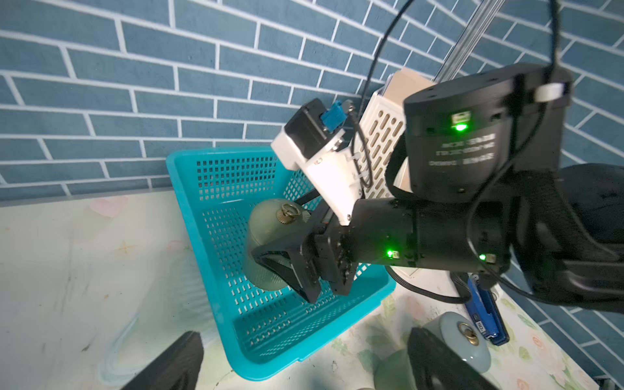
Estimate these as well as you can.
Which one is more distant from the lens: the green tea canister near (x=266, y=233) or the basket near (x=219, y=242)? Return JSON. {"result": "basket"}
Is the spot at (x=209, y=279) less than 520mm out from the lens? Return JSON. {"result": true}
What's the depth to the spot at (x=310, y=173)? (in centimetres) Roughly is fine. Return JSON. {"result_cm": 16}
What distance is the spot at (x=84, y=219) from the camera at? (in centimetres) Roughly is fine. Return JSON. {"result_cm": 36}
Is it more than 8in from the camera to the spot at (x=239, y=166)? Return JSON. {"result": true}
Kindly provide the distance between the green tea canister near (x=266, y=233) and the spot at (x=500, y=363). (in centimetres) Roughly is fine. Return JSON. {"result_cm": 54}
